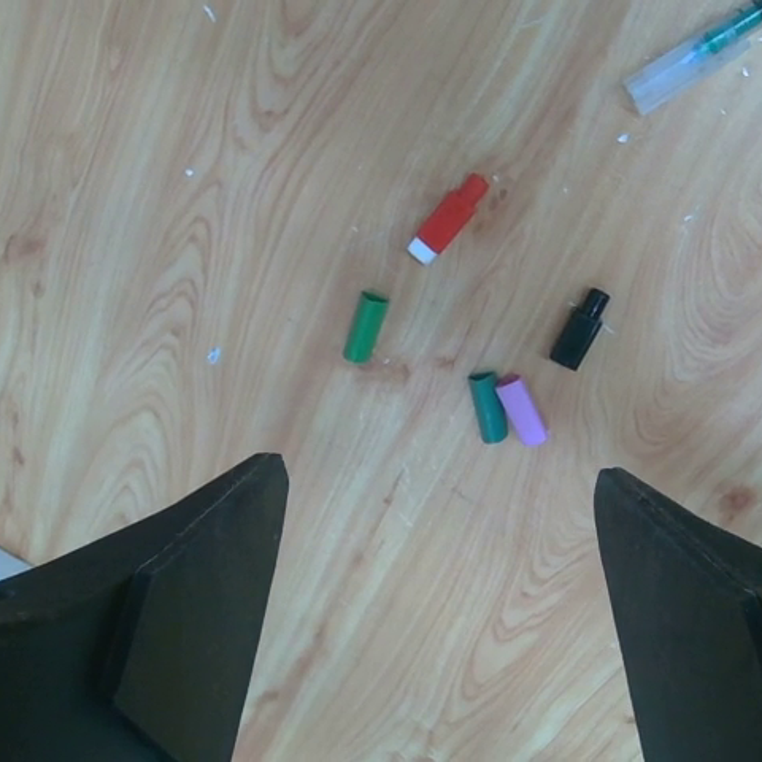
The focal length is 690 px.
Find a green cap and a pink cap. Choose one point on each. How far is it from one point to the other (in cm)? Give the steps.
Green cap: pixel (373, 305), depth ≈ 29.2 cm
Pink cap: pixel (523, 413), depth ≈ 29.4 cm
Offset across the image ≈ 7.8 cm
Depth offset = 29.4 - 29.2 = 0.2 cm
Straight-line distance = sqrt(offset across the image^2 + depth offset^2) = sqrt(7.8^2 + 0.2^2) = 7.8 cm
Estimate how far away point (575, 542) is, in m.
0.320
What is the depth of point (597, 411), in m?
0.299
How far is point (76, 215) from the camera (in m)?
0.315
